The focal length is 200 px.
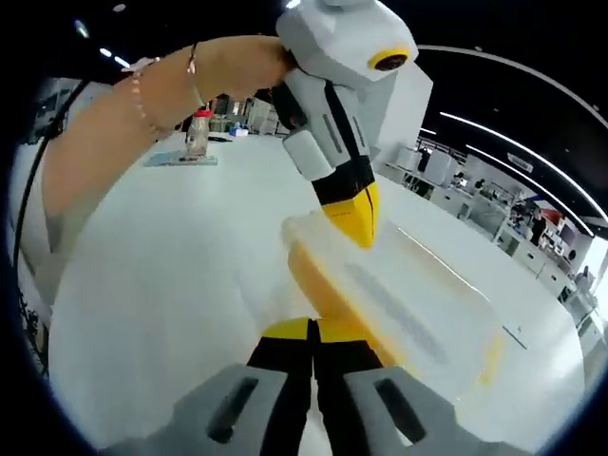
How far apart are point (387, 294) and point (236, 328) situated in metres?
0.18

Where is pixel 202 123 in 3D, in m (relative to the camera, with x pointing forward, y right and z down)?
(0.504, -0.358, -0.352)

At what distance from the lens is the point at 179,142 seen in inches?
28.51

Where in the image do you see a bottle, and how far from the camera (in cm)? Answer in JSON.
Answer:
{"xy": [198, 131], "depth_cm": 50.7}

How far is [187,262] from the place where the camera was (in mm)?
196

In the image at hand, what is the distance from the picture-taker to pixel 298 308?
188 millimetres

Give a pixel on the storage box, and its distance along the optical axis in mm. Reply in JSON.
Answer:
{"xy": [399, 304], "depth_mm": 223}

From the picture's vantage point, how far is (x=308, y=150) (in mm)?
102

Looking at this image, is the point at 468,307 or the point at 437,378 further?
the point at 468,307

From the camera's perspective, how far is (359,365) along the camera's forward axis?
62 mm

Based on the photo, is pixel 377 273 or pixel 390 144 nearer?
pixel 377 273

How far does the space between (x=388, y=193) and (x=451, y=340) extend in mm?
634

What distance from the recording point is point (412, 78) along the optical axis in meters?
2.22

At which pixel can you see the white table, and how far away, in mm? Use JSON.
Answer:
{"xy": [171, 285], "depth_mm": 162}

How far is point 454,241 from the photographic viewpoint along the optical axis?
0.47 m

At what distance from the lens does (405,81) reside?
7.222 feet

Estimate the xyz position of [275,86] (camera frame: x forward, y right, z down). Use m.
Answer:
(0.090, -0.022, -0.082)

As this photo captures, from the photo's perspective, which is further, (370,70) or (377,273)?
(377,273)

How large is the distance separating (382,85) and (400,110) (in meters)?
0.49

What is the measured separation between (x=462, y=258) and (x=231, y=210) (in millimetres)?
519
